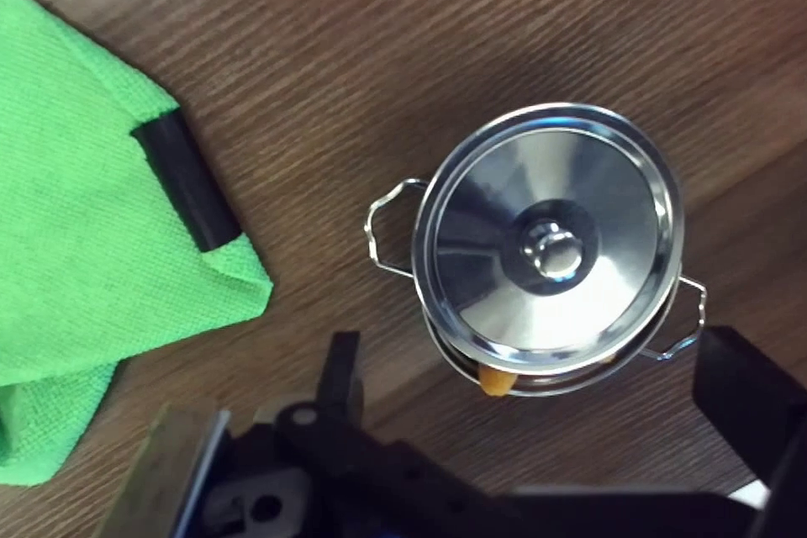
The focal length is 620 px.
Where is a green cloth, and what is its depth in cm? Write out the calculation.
Pixel: (42, 234)
Edge pixels: (81, 34), (81, 438)
Apparent size = 438 - 34 = 404 px
Real size ≈ 15.6 cm
Distance from the camera = focal length · real size / apparent size = 620 · 15.6 / 404 = 23.9 cm
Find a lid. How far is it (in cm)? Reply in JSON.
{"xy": [548, 241], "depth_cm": 20.5}
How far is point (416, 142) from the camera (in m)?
0.23
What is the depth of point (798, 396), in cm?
13.0
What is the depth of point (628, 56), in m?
0.23
